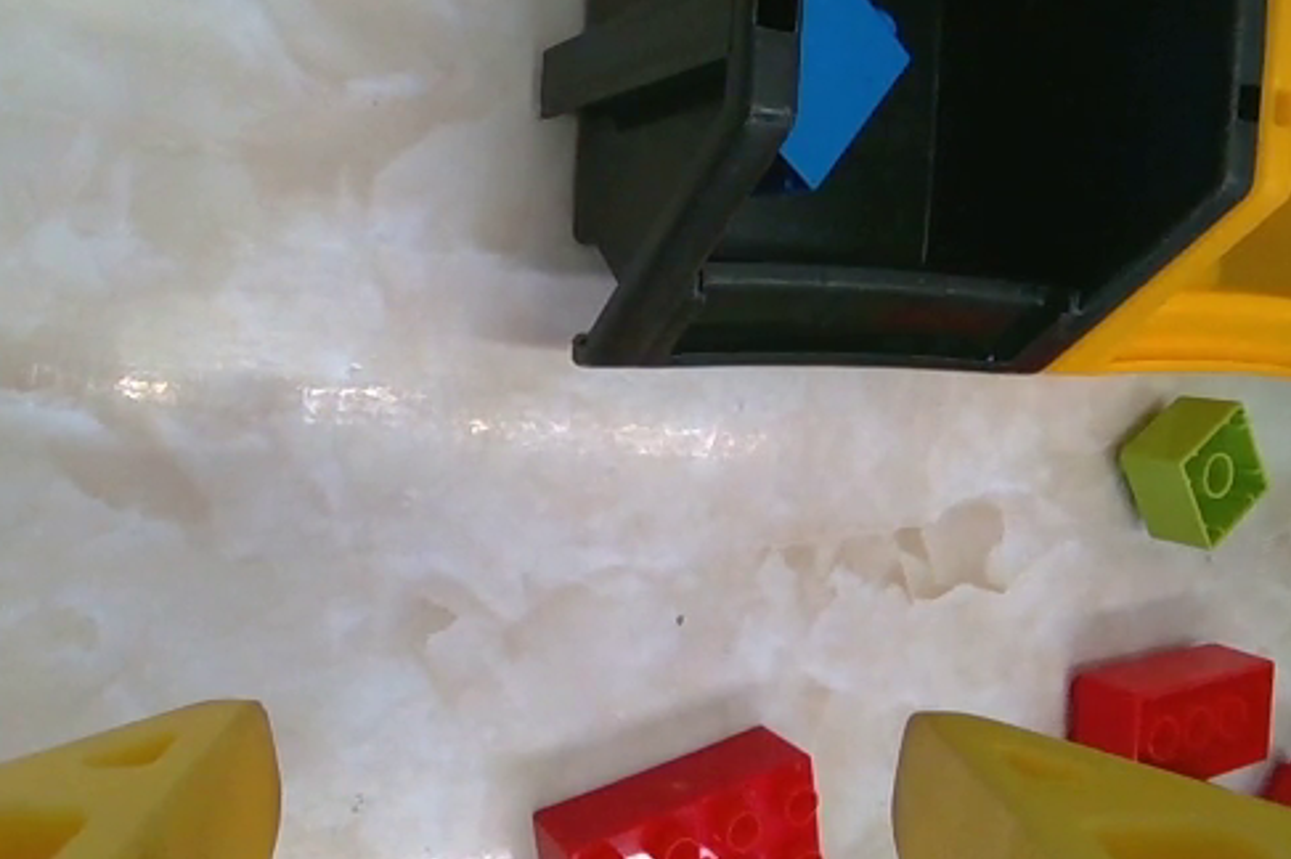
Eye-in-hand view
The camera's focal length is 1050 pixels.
Question: To push the lime brick seen at (1194, 475) aside, should the gripper travel along the right or left part of the frame?
Answer: right

Question: Sorting the lime brick seen at (1194, 475) and the red lego seen at (693, 841) by pixel row counted from the top, largest first, which ends up first in the list: the red lego seen at (693, 841) or the lime brick seen at (1194, 475)?
Answer: the red lego

Question: Someone meant to say 'the right one' of the lime brick seen at (1194, 475) and the red lego seen at (693, 841), as the camera sees them, but said 'the left one' by mistake. Which did they intend, the red lego seen at (693, 841) or the lime brick seen at (1194, 475)?
Answer: the lime brick

